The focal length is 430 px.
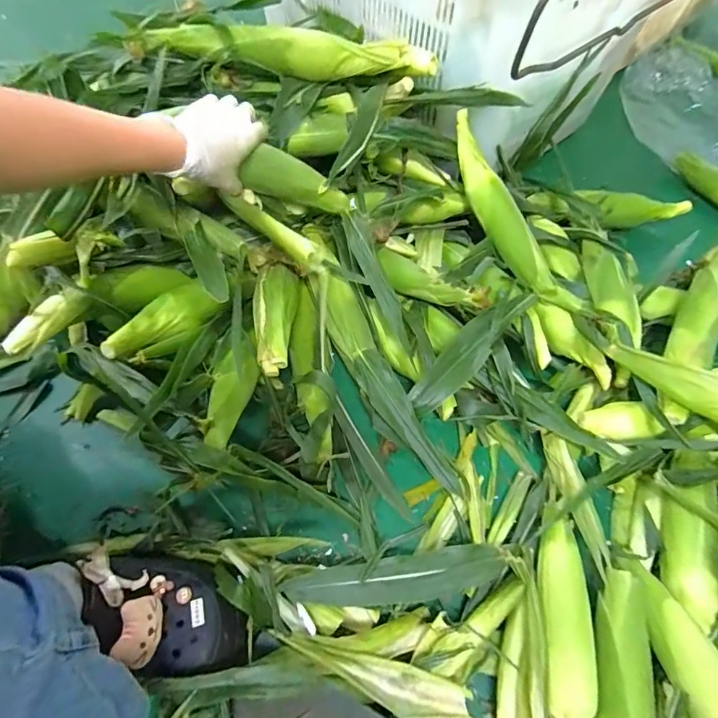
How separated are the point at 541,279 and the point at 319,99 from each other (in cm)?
40.5

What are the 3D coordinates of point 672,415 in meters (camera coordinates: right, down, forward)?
(0.387, 0.070, 0.532)

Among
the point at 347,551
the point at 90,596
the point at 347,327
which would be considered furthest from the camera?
the point at 347,327

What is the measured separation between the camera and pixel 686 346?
1.887 feet

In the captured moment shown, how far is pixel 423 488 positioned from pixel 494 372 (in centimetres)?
18.1

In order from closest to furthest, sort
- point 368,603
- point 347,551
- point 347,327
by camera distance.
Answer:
point 368,603, point 347,551, point 347,327

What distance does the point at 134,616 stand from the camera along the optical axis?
0.396 m

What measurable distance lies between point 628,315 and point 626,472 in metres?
0.225

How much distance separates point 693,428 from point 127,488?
71.3cm

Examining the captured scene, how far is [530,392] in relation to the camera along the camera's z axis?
0.567m

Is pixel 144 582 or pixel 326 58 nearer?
pixel 144 582

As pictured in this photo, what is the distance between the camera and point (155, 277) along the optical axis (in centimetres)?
56.3

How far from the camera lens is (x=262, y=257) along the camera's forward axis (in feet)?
1.917

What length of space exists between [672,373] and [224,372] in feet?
1.767

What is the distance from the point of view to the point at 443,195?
0.629 m

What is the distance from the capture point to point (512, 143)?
69.6 cm

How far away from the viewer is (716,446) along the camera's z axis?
493 mm

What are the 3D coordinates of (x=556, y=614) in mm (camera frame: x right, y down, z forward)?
(213, 276, 465)

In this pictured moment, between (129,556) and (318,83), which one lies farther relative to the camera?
(318,83)

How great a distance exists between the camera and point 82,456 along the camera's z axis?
56.1cm

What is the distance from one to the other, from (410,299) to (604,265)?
297 mm

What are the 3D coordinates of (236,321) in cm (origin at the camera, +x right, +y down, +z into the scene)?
(-15.0, -4.6, 52.7)

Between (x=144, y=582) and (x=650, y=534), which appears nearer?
(x=144, y=582)
